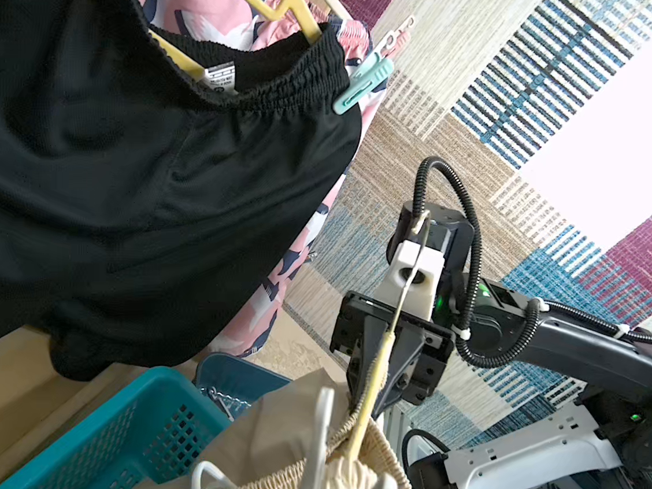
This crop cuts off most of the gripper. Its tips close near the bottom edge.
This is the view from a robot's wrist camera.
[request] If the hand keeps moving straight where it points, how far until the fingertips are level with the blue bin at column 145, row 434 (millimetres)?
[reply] The fingertips would come level with the blue bin at column 145, row 434 after a forward move of 227 mm.
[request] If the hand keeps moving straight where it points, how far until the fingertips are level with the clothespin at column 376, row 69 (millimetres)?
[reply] The fingertips would come level with the clothespin at column 376, row 69 after a forward move of 308 mm.
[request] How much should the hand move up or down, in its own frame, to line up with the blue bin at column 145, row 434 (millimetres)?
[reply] The up/down move of the end effector in its own frame that lines it up with the blue bin at column 145, row 434 is 243 mm down.
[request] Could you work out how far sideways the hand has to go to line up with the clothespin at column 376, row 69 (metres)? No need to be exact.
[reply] To line the gripper up with the clothespin at column 376, row 69, it needs to move 0.07 m to the right.
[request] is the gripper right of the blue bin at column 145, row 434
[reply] yes
